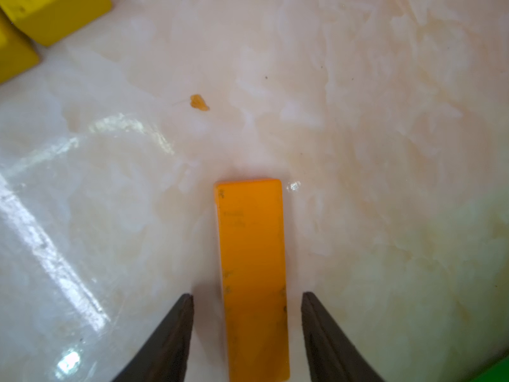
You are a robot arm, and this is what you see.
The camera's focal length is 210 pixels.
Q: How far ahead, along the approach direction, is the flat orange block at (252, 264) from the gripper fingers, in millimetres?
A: 6 millimetres along the approach axis.
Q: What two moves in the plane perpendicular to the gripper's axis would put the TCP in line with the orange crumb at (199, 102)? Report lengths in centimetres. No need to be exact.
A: It's 2 centimetres left and 8 centimetres up in the gripper's frame.
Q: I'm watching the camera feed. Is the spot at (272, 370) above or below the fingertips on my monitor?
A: In the picture, the spot at (272, 370) is below the fingertips.
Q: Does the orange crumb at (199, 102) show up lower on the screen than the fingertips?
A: No.
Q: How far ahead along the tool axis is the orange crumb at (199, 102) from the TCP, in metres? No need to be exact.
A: About 0.04 metres along the axis.
